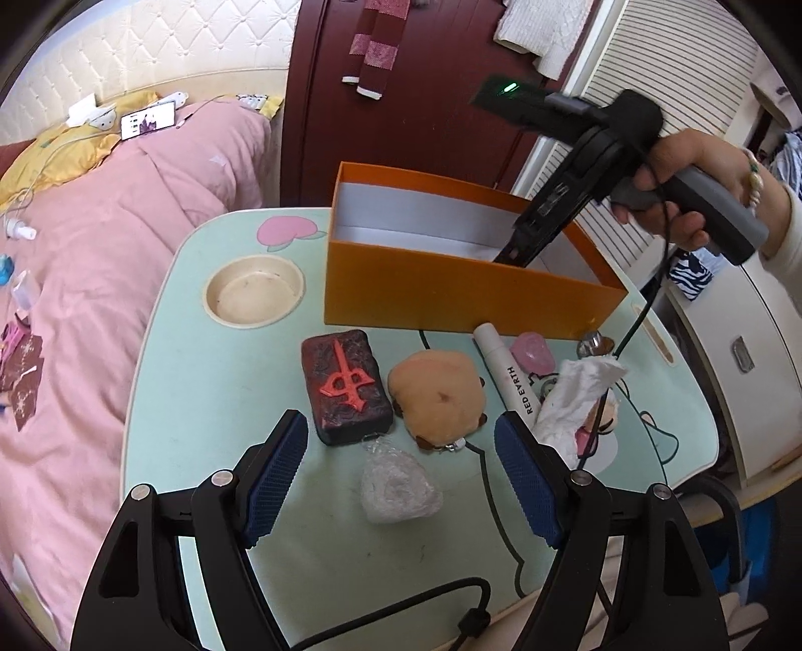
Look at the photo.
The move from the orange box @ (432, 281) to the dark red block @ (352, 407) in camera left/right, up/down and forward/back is 1.7in left, 2.6in down and 1.7in back.
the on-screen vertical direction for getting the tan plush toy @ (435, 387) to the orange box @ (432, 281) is up
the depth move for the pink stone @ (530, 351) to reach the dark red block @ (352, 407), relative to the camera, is closer
